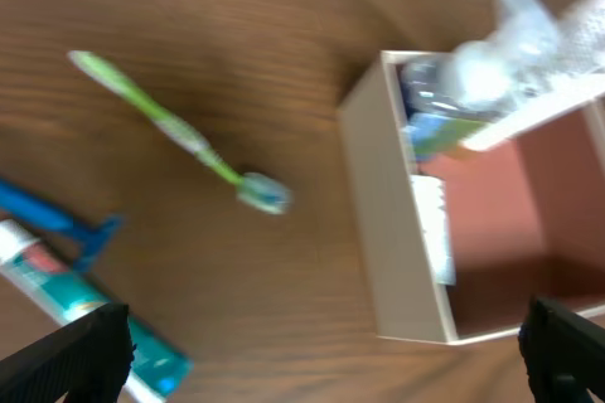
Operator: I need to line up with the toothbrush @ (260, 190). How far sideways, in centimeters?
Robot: left: 4.1 cm
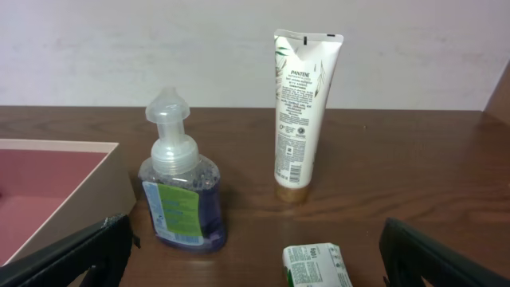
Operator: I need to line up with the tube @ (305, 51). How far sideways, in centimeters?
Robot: right: 5.2 cm
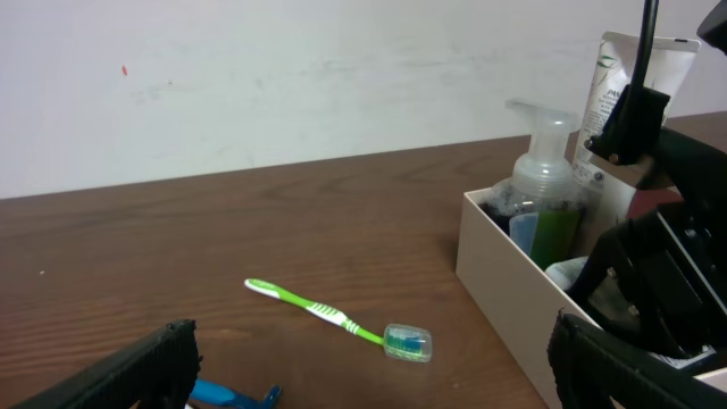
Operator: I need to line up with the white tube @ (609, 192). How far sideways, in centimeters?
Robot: right: 19.3 cm
